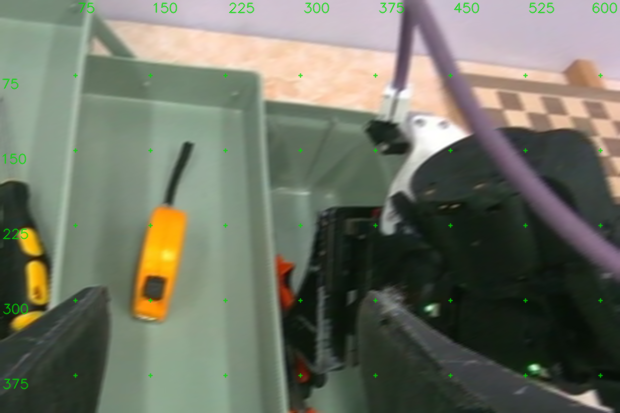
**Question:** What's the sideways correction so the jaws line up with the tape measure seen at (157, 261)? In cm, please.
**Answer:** left by 4.0

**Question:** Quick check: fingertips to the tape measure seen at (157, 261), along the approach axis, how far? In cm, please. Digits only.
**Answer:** 12.0

